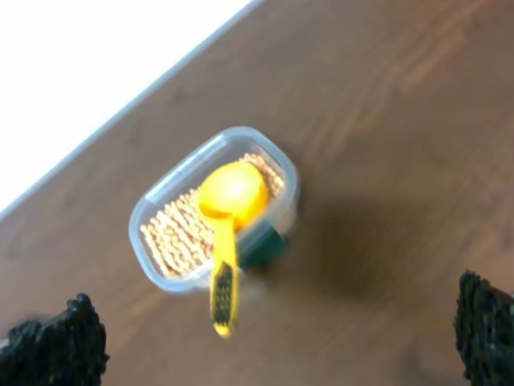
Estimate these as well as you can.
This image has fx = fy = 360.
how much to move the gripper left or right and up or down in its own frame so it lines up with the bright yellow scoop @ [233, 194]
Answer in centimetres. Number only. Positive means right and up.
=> -3.3, -6.1
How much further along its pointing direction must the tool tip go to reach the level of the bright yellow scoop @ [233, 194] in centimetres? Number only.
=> 22.2
